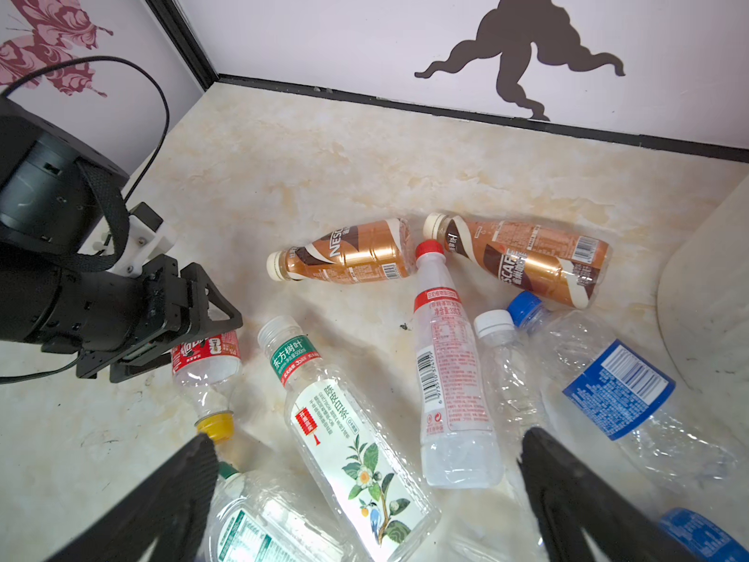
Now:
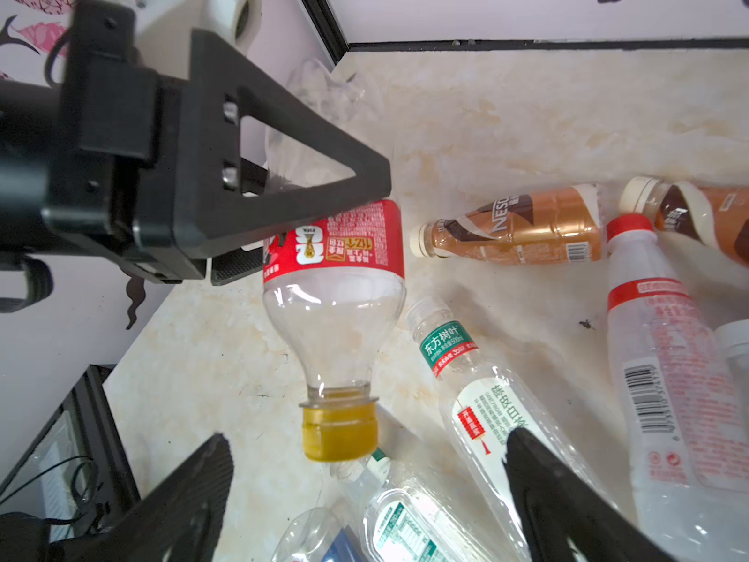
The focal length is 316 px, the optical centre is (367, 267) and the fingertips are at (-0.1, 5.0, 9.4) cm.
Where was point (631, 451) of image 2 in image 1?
[421, 418]
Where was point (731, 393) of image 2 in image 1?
[473, 364]
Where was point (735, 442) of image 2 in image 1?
[471, 397]
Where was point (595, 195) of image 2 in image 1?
[398, 226]
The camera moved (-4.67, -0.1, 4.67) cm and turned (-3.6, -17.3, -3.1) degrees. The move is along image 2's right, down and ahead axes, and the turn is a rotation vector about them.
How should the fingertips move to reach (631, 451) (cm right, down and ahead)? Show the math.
Same point in image 1: (421, 418)
Lens distortion: small
With the camera's turn undone = (421, 418) rotated by (3.6, 17.3, 3.1) degrees = (516, 413)
Parallax in x = 516 − 631 = -115 px
Pixels from centre = 516 − 367 = 149 px
Depth = (focal length × move right − pixels from centre × move ahead) ÷ parallax = (316 × (-4.67) − 149 × 4.67) ÷ (-115) = (-1475.72 − 695.83) ÷ (-115) = -2171.55 ÷ (-115) = 18.9 cm
Right of the camera ≈ 15.9 cm
Down from the camera ≈ 10.3 cm
Offset = (right, down, depth) − fingertips = (15.9, 10.3, 18.9) − (-0.1, 5.0, 9.4) = (16.0, 5.3, 9.5) cm
Between the fingers? no
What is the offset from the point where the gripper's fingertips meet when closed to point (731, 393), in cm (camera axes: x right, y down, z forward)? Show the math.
Same point in image 1: (473, 364)
Lens distortion: small
With the camera's turn undone = (473, 364) rotated by (3.6, 17.3, 3.1) degrees = (585, 366)
Parallax in x = 585 − 731 = -146 px
Pixels from centre = 585 − 367 = 218 px
Depth = (focal length × move right − pixels from centre × move ahead) ÷ parallax = (316 × (-4.67) − 218 × 4.67) ÷ (-146) = (-1475.72 − 1018.06) ÷ (-146) = -2493.78 ÷ (-146) = 17.1 cm
Right of the camera ≈ 19.8 cm
Down from the camera ≈ 6.4 cm
Offset = (right, down, depth) − fingertips = (19.8, 6.4, 17.1) − (-0.1, 5.0, 9.4) = (19.9, 1.4, 7.7) cm
Between the fingers? no
